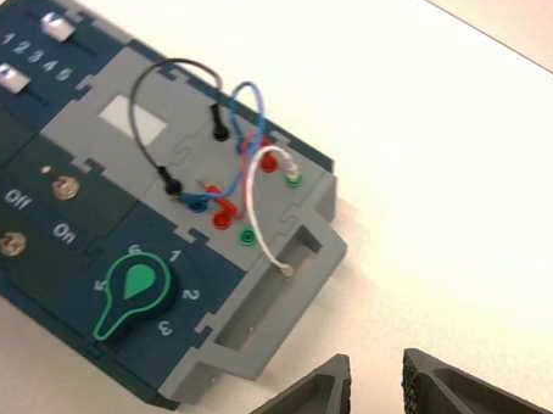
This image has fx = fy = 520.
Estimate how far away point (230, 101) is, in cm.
39.9
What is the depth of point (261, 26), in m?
0.524
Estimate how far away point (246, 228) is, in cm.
37.0
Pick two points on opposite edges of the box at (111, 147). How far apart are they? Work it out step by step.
Real size: about 21.8 cm
Endpoints: (5, 297), (174, 61)
Size in pixels = sqrt((174 - 5)^2 + (297 - 61)^2) = 290 px
